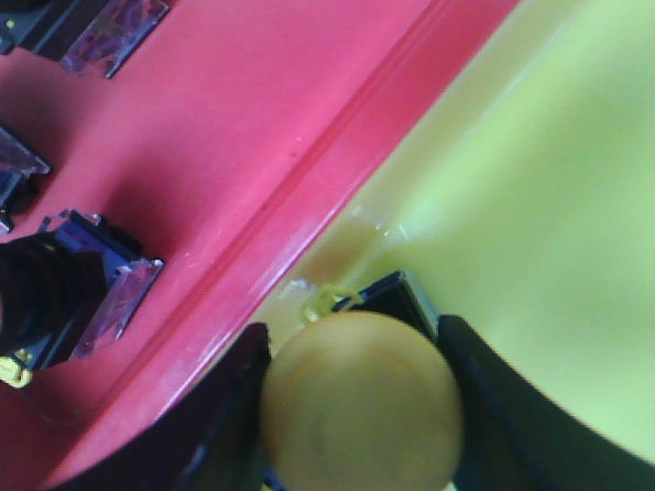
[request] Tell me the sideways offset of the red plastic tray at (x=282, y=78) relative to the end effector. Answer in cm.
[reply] 2.5 left
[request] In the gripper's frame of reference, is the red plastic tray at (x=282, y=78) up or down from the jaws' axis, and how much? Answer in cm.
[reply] 5.1 up
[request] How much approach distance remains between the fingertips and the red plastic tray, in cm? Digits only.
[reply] 7.7
